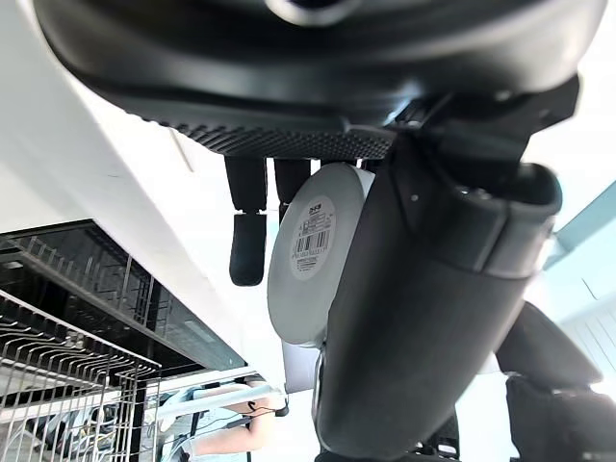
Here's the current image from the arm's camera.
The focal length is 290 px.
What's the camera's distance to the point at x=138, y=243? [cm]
19.2 centimeters
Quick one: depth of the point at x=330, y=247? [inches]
3.7 inches
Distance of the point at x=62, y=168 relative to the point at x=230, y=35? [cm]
14.6 centimeters
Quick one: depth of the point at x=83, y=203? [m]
0.153 meters
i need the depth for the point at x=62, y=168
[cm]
13.4 centimeters
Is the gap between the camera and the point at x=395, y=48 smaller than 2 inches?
yep
